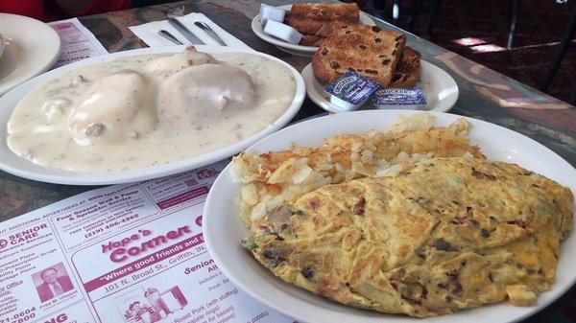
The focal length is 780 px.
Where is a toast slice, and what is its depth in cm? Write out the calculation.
Location: (359, 54)
Edge pixels: (312, 60), (403, 48)
Apparent size = √((403 - 312)² + (60 - 48)²) = 92 px
Actual size ≈ 10.2 cm
Depth = focal length · actual size / apparent size = 780 · 10.2 / 92 = 86.5 cm
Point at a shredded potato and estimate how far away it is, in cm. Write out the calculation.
Location: (344, 161)
Edge pixels: (242, 190), (468, 128)
Apparent size = √((468 - 242)² + (190 - 128)²) = 234 px
Actual size ≈ 19.8 cm
Depth = focal length · actual size / apparent size = 780 · 19.8 / 234 = 66.0 cm
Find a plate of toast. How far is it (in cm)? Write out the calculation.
Location: (381, 69)
Edge pixels: (312, 57), (458, 90)
Apparent size = √((458 - 312)² + (90 - 57)²) = 150 px
Actual size ≈ 16.2 cm
Depth = focal length · actual size / apparent size = 780 · 16.2 / 150 = 84.2 cm
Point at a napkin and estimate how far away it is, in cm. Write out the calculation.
Location: (188, 22)
Edge pixels: (130, 29), (250, 48)
Apparent size = √((250 - 130)² + (48 - 29)²) = 121 px
Actual size ≈ 15.1 cm
Depth = focal length · actual size / apparent size = 780 · 15.1 / 121 = 97.3 cm
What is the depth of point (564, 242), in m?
0.59
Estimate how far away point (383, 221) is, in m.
0.57
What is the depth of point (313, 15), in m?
0.95
